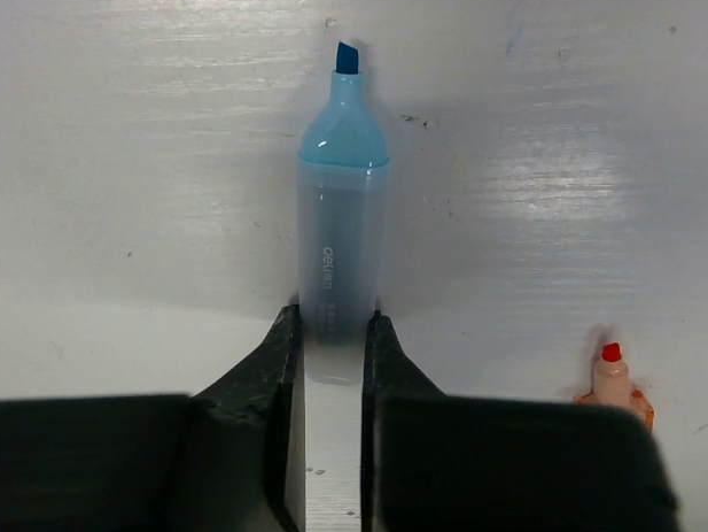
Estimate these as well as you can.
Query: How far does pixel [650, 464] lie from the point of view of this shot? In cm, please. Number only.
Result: 3.1
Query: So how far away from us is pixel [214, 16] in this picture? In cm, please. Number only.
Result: 10.3
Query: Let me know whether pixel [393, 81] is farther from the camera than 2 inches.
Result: Yes.
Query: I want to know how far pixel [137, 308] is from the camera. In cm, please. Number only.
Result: 15.1
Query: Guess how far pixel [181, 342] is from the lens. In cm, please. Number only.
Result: 15.9
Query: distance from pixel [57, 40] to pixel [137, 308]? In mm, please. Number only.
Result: 80
